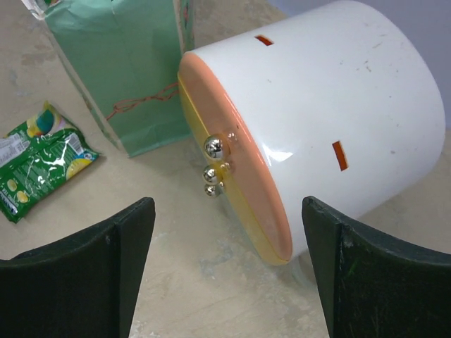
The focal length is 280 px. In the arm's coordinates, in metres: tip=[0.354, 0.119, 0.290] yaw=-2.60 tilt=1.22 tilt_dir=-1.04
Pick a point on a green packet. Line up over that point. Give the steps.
Green packet: at (46, 151)
Going straight down, the gripper lands at: (220, 242)
Error right in the picture ≈ -0.264 m
Error up in the picture ≈ 0.129 m
Picture right, in the arm's axes = (cos(yaw), sin(yaw)) = (cos(-2.60), sin(-2.60)) = (-0.857, -0.516)
Picture up, in the arm's axes = (-sin(yaw), cos(yaw)) = (0.516, -0.857)
Move = error right × picture right + error up × picture up = -0.264 × (-0.857, -0.516) + 0.129 × (0.516, -0.857) = (0.293, 0.026) m
New position = tip + move = (0.354, 0.119) + (0.293, 0.026) = (0.647, 0.145) m
Length of the move = √(0.293² + 0.026²) = 0.294 m
Lined up already (within 0.02 m)? 0.294 ≥ 0.02, so no
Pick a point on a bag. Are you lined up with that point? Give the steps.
Bag: at (121, 48)
Going straight down, the gripper lands at: (220, 242)
Error right in the picture ≈ -0.095 m
Error up in the picture ≈ 0.153 m
Picture right, in the arm's axes = (cos(yaw), sin(yaw)) = (cos(-2.60), sin(-2.60)) = (-0.857, -0.516)
Picture up, in the arm's axes = (-sin(yaw), cos(yaw)) = (0.516, -0.857)
Move = error right × picture right + error up × picture up = -0.095 × (-0.857, -0.516) + 0.153 × (0.516, -0.857) = (0.160, -0.082) m
New position = tip + move = (0.354, 0.119) + (0.160, -0.082) = (0.514, 0.037) m
Length of the move = √(0.160² + (-0.082)²) = 0.180 m
Lined up (within 0.02 m)? 0.180 ≥ 0.02, so no
